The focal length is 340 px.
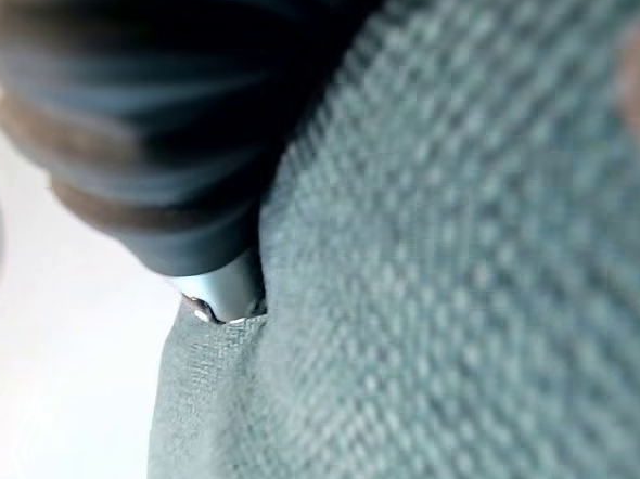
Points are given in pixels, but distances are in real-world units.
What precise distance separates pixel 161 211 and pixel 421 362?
2.99 inches

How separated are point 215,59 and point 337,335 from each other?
0.055 metres

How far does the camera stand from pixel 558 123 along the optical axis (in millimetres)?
54

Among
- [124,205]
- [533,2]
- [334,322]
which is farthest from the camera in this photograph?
[124,205]

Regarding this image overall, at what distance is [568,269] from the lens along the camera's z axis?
0.177 feet

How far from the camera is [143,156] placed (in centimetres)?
5.6

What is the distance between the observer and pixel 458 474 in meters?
0.059

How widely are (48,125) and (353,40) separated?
0.225 ft

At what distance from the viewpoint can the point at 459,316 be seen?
5.9 cm

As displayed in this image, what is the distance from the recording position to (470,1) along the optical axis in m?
0.049

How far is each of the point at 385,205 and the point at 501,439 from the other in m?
0.046

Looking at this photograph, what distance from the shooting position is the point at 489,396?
0.063m

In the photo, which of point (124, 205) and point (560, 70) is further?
point (124, 205)

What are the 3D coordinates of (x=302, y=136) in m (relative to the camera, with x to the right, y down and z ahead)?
(-0.003, -0.020, 0.067)

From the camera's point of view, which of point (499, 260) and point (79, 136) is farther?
point (79, 136)

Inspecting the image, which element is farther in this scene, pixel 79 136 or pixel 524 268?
pixel 79 136

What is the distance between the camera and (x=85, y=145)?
0.084m

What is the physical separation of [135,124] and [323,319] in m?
0.052

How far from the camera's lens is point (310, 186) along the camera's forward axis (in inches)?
2.82

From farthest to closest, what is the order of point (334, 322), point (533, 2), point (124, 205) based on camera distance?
point (124, 205) → point (334, 322) → point (533, 2)

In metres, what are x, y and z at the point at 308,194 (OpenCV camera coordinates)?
(-0.002, -0.009, 0.073)

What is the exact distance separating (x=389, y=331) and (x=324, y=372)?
2.2 centimetres

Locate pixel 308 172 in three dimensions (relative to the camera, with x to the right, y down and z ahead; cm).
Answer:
(-0.2, -1.3, 7.0)
